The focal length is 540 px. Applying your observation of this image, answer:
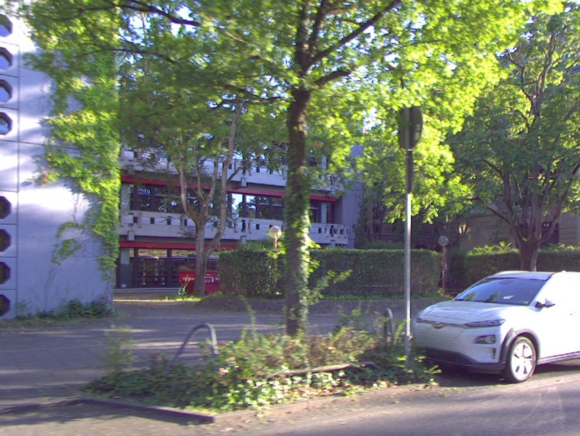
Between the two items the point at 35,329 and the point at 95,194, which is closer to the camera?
the point at 35,329

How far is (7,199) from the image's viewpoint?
13.4 meters

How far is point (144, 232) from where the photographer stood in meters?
37.9

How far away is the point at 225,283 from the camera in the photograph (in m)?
22.2

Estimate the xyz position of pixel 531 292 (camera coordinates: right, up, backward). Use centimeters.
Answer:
(367, -108, -811)

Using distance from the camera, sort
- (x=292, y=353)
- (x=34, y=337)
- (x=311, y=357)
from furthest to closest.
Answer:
(x=34, y=337) > (x=311, y=357) > (x=292, y=353)

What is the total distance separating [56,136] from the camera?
14.1 m

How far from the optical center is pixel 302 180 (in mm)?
7543

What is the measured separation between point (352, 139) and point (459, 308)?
3.74 meters

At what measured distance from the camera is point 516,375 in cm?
766

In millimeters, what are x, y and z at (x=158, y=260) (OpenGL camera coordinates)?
(-9579, -3038, -39993)

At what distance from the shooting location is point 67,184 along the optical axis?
14108 millimetres

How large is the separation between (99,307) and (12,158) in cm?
404

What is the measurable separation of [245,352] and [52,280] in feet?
29.4

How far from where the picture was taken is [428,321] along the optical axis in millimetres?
8002

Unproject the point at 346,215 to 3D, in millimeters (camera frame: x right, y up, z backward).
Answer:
(4971, 221, -48029)

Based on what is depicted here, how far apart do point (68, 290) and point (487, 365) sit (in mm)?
10573

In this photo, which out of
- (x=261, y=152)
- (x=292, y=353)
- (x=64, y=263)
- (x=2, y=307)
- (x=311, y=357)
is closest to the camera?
(x=292, y=353)

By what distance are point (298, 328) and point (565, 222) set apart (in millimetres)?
40775

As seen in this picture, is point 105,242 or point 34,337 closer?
point 34,337

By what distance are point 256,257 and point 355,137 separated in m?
10.6

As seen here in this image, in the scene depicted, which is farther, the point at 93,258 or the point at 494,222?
the point at 494,222

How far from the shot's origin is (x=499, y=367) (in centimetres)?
749
